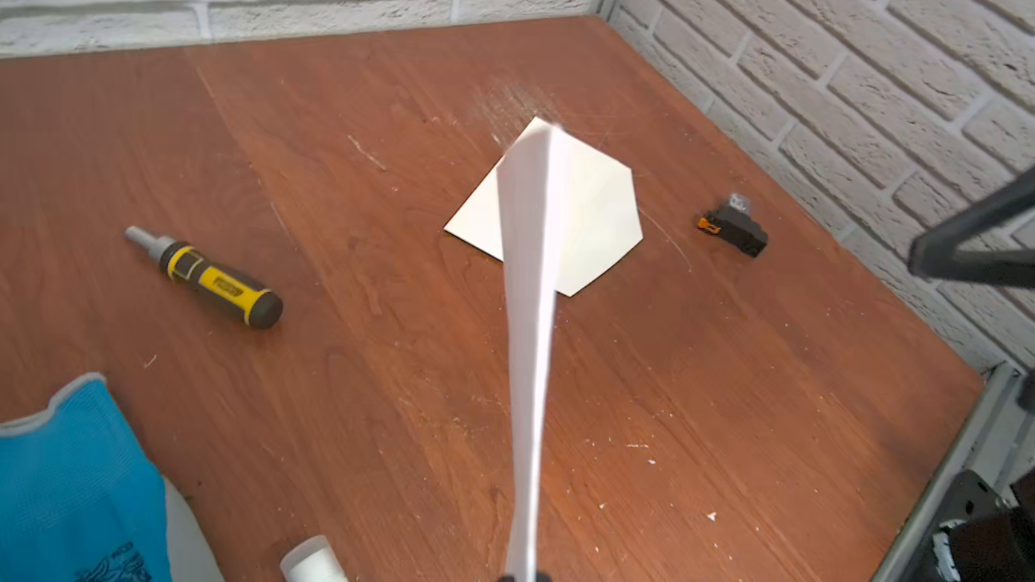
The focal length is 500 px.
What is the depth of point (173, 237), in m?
0.37
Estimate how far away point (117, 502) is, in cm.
26.2
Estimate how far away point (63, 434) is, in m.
0.28
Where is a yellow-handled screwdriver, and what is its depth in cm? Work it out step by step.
Pixel: (252, 302)
Edges: (128, 228), (278, 318)
Size in the image = sqrt((278 - 128)**2 + (318 - 228)**2) = 175 px
True size ~ 12.4 cm
Depth = focal length * true size / size in the image = 500 * 12.4 / 175 = 35.4 cm
